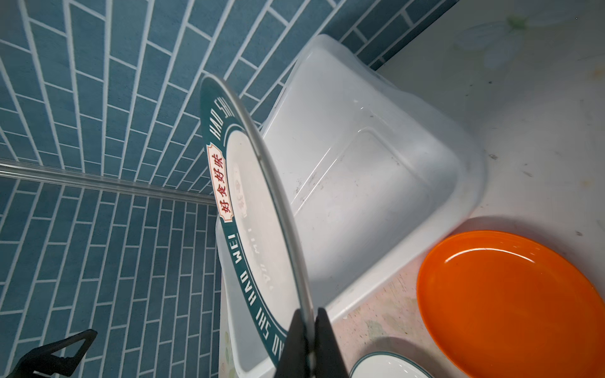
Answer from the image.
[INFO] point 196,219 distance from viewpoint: 82.8 centimeters.
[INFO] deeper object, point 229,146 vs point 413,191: Point 413,191.
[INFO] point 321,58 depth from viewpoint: 32.2 centimeters.
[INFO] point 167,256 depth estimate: 73.1 centimeters.
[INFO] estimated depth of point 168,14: 30.4 centimeters.
